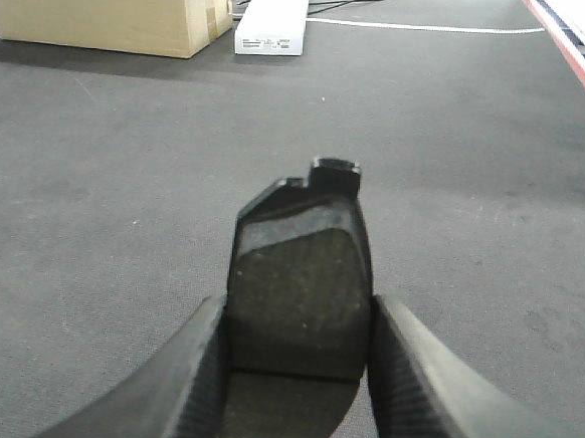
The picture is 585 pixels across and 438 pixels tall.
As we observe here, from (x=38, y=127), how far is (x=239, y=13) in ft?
2.21

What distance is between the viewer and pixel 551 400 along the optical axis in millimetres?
381

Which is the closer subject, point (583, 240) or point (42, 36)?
point (583, 240)

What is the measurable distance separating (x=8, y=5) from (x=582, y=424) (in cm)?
121.1

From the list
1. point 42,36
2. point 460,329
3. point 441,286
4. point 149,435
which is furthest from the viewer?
point 42,36

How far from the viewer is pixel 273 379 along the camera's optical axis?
4.90 inches

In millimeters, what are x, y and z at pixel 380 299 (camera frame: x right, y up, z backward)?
(22, -20, -122)

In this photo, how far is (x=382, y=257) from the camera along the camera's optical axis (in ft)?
1.69

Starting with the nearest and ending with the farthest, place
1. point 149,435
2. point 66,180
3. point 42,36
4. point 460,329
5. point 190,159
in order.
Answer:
point 149,435 → point 460,329 → point 66,180 → point 190,159 → point 42,36

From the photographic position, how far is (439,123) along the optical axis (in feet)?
2.56

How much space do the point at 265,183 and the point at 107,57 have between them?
594 millimetres

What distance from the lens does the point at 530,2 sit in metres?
1.37

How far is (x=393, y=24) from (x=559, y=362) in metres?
1.01

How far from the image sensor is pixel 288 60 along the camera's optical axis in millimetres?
1008

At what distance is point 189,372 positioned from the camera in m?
0.09

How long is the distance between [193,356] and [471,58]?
3.488ft

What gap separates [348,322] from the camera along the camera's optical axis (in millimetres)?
120

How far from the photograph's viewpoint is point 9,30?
1079 mm

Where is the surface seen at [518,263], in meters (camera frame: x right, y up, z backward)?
(0.230, -0.046, -0.507)

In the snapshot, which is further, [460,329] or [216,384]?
[460,329]

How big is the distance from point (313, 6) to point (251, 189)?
922 mm

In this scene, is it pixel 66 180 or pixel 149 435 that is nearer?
pixel 149 435

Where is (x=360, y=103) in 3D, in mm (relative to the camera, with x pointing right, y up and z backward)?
(116, 196, -840)
